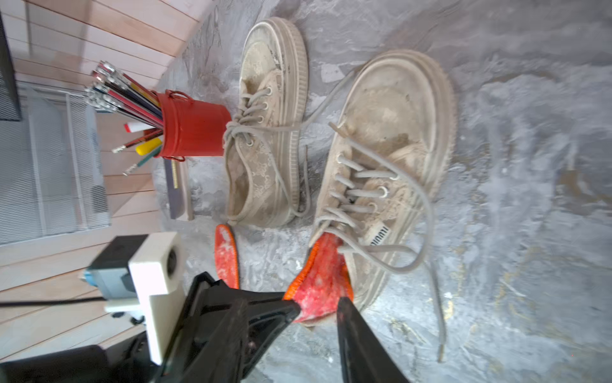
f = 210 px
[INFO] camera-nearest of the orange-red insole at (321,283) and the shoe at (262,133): the orange-red insole
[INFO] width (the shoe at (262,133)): 8.5 cm
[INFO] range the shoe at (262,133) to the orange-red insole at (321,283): 15.5 cm
